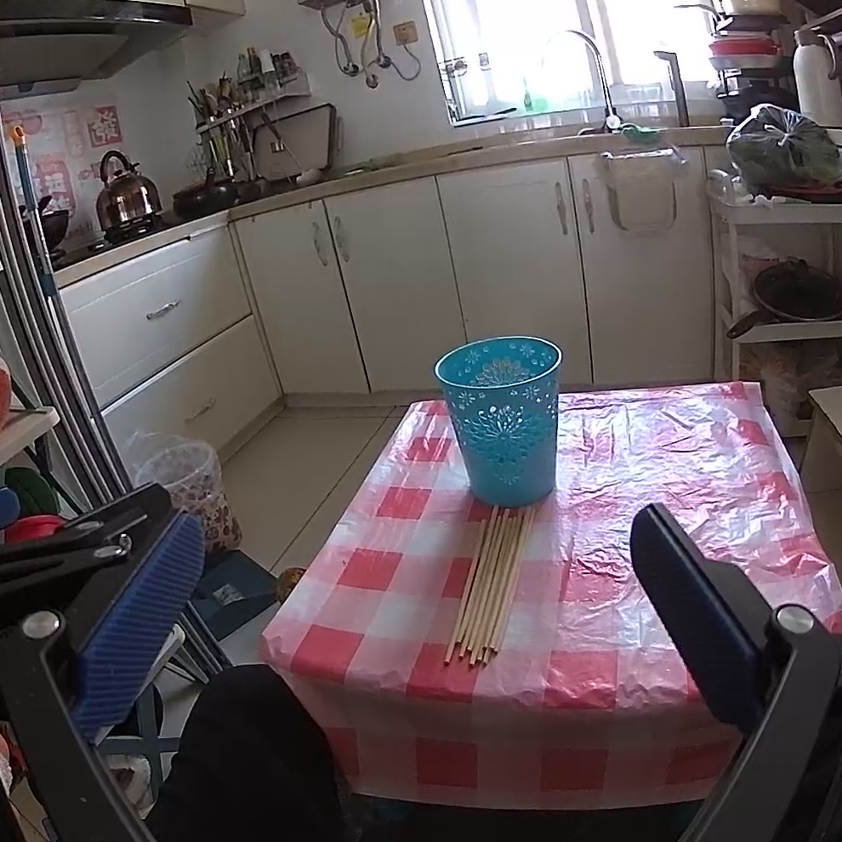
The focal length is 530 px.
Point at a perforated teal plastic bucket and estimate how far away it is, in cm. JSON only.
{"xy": [518, 452], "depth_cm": 52.9}
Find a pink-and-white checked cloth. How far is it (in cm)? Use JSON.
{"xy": [588, 713], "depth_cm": 31.5}
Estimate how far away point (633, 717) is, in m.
0.30
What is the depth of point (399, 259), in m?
1.54
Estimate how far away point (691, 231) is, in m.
1.21
